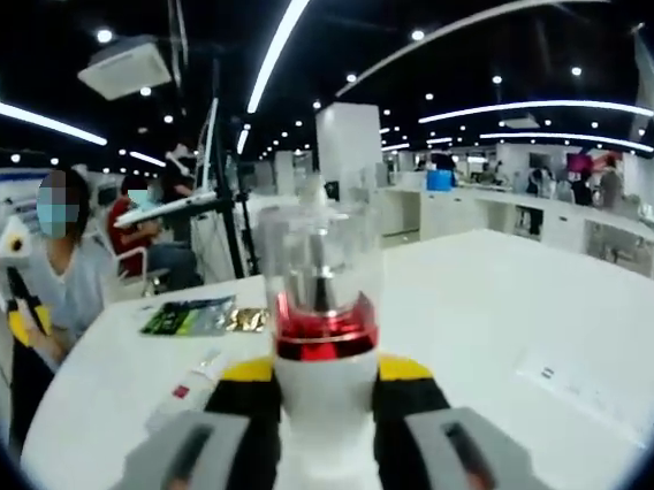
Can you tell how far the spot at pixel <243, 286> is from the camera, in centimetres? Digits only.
45.8

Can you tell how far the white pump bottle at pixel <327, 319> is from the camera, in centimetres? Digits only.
7.0

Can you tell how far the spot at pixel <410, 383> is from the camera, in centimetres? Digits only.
7.6

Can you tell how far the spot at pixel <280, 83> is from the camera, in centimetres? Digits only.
347.9

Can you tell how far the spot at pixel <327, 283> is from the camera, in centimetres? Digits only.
6.7

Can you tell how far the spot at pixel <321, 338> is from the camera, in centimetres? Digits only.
7.0

